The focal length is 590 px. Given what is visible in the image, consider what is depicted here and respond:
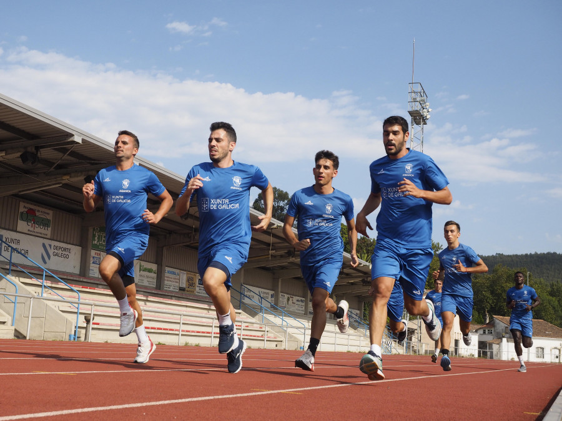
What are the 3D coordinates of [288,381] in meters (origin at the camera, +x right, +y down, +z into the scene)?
(0.06, 1.55, 5.36)

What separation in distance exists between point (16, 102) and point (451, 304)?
10.6m

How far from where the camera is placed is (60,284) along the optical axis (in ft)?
65.2

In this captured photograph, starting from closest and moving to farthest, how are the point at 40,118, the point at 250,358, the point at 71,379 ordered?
the point at 71,379, the point at 250,358, the point at 40,118

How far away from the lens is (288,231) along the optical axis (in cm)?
773

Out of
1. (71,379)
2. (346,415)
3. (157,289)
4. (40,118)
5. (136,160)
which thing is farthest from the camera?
(157,289)

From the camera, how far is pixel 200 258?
588 cm

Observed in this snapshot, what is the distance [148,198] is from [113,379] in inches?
695

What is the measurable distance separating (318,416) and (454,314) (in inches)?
306

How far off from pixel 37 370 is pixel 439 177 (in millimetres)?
4169

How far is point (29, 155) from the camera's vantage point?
16.0 m

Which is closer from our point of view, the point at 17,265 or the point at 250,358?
the point at 250,358

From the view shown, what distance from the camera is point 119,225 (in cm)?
650

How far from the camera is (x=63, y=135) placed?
15492mm

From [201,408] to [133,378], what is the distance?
1.58 metres

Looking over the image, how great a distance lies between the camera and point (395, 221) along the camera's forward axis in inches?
235

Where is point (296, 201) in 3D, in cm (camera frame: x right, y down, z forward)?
(19, -12, 755)

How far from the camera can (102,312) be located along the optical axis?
18219 mm

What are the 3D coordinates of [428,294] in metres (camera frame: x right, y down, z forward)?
(3.75, 2.12, 15.05)

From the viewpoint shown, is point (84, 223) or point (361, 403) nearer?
point (361, 403)

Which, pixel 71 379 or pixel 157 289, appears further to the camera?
pixel 157 289

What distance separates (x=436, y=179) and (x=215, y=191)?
2.23m

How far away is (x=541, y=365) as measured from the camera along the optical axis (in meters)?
21.0
